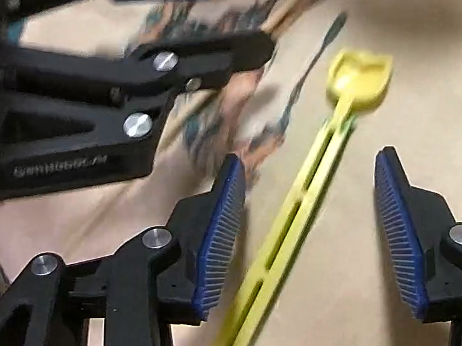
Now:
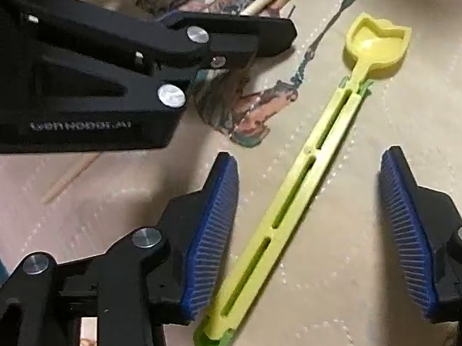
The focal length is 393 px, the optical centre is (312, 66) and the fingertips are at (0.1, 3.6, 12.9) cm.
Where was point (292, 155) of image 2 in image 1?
[281, 198]
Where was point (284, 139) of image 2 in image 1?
[273, 184]
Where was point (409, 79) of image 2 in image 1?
[393, 108]
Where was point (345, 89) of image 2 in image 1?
[328, 129]
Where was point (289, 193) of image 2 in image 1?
[279, 234]
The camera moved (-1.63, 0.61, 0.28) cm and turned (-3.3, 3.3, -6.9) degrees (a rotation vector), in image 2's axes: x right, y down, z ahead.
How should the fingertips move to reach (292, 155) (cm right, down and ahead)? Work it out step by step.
In image 1: (281, 198)
Lens distortion: small
Without the rotation = (281, 198) rotated by (3.3, -3.3, 6.9) degrees = (245, 168)
Disparity in x = 245 - 292 = -47 px
Pixels from centre = 245 - 312 = -67 px
Depth = (focal length × move right - pixels from centre × move ahead) / disparity = (393 × (-1.63) - (-67) × 0.28) / (-47) = (-640.59 - (-18.76)) / (-47) = -621.83 / (-47) = 13.2 cm
Right of the camera = (x - centre x) × depth / focal length = (292 - 312) × 13.2 / 393 = -0.7 cm
Down from the camera = (y - centre y) × depth / focal length = (155 - 66) × 13.2 / 393 = 3.0 cm
Offset = (right, down, depth) - fingertips = (-0.7, 3.0, 13.2) - (0.1, 3.6, 12.9) = (-0.8, -0.6, 0.3) cm
Is that point where the fingertips would close? yes
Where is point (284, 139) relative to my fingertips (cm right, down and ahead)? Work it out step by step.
In image 1: (273, 184)
Lens distortion: small
Without the rotation = (273, 184) rotated by (3.3, -3.3, 6.9) degrees = (238, 154)
Disparity in x = 238 - 284 = -46 px
Pixels from centre = 238 - 312 = -74 px
Depth = (focal length × move right - pixels from centre × move ahead) / disparity = (393 × (-1.63) - (-74) × 0.28) / (-46) = (-640.59 - (-20.72)) / (-46) = -619.87 / (-46) = 13.5 cm
Right of the camera = (x - centre x) × depth / focal length = (284 - 312) × 13.5 / 393 = -1.0 cm
Down from the camera = (y - centre y) × depth / focal length = (139 - 66) × 13.5 / 393 = 2.5 cm
Offset = (right, down, depth) - fingertips = (-1.0, 2.5, 13.5) - (0.1, 3.6, 12.9) = (-1.1, -1.1, 0.6) cm
Is that point where the fingertips would close? maybe
